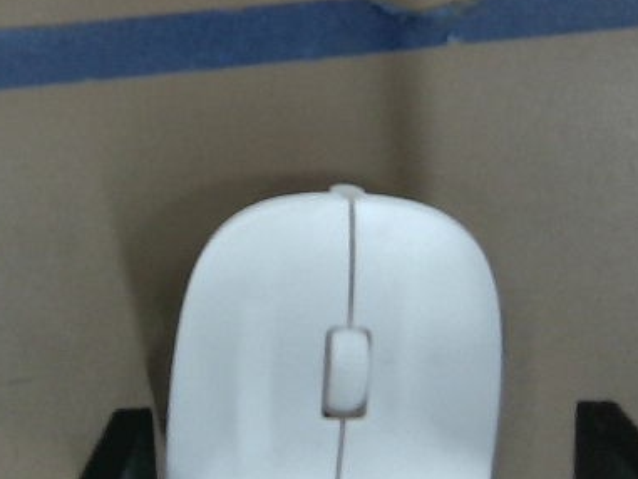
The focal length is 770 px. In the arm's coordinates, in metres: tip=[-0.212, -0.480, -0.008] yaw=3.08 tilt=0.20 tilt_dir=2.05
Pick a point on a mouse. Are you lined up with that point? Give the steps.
Mouse: at (335, 382)
Spot straight below the gripper: (362, 434)
Offset right in the picture ~ -0.010 m
Offset up in the picture ~ 0.026 m
Picture right, in the arm's axes = (cos(yaw), sin(yaw)) = (cos(3.08), sin(3.08)) = (-0.998, 0.062)
Picture up, in the arm's axes = (-sin(yaw), cos(yaw)) = (-0.062, -0.998)
Move = offset right * picture right + offset up * picture up = -0.010 * (-0.998, 0.062) + 0.026 * (-0.062, -0.998) = (0.008, -0.027) m
Goal = tip + move = (-0.212, -0.480) + (0.008, -0.027) = (-0.204, -0.507) m
Distance to move = sqrt(0.008**2 + (-0.027)**2) = 0.028 m
Lined up (within 0.02 m)? 0.028 >= 0.02, so no
